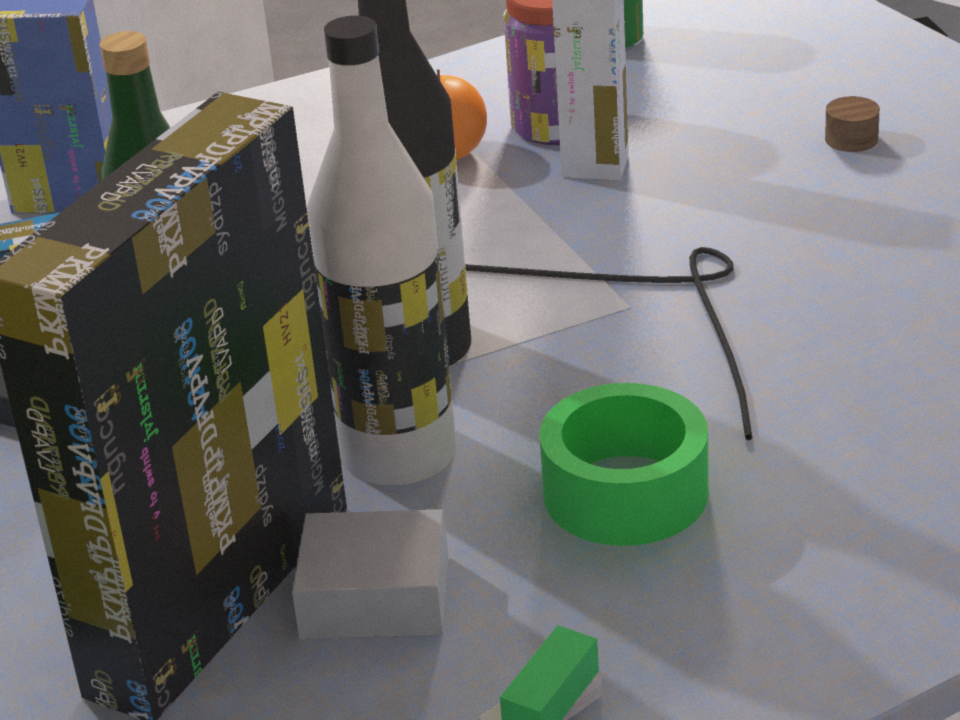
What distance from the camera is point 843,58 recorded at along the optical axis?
1.760 m

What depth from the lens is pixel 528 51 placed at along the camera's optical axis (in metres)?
1.620

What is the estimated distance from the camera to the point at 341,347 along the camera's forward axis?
126.4 cm

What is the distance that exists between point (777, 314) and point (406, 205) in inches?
13.63

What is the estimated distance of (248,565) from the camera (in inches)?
47.30

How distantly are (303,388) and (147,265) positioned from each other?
0.190 metres

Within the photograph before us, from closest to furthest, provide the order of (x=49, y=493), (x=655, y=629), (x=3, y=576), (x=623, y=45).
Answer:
1. (x=49, y=493)
2. (x=655, y=629)
3. (x=3, y=576)
4. (x=623, y=45)

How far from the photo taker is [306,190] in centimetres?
163.4

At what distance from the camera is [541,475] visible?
1.310 metres

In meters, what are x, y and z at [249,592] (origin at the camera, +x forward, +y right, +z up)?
(1.209, -0.135, -0.136)

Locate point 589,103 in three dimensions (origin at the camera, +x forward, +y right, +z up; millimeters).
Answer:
(1580, 84, 196)

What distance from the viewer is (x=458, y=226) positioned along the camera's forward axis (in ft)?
4.518

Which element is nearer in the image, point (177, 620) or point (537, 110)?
point (177, 620)

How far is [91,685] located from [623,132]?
2.188 feet

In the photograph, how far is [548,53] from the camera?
1616 mm

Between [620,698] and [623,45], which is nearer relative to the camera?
[620,698]

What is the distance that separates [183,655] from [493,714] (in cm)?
18.2
